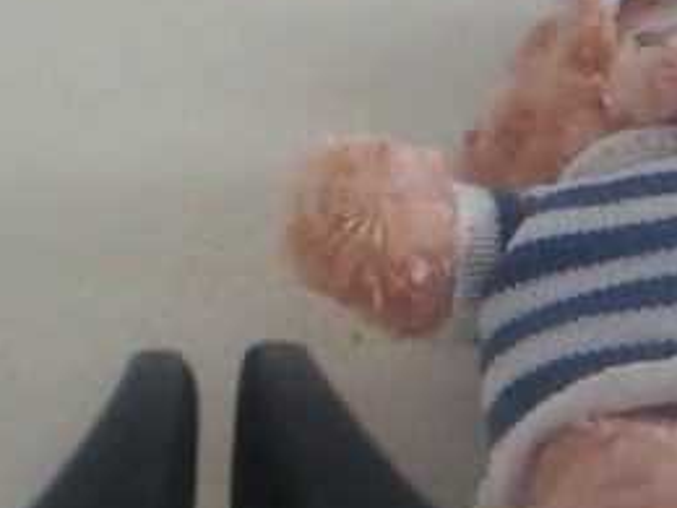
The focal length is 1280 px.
1. How much distance separates the camera from pixel x=490, y=259?
a: 21.4 cm
b: 14.5 cm
c: 31.6 cm
c
2. How far from pixel x=363, y=332 is pixel x=670, y=102?
a: 6.2 cm
b: 12.1 cm
b
3. Can you tell how far pixel x=365, y=405 is from the camera?
a: 17.9 cm
b: 79.3 cm
c: 37.7 cm
d: 166.7 cm
c
4. Figure out whether pixel x=363, y=332 or pixel x=449, y=212 is nearer the camera.
a: pixel x=449, y=212
b: pixel x=363, y=332
a
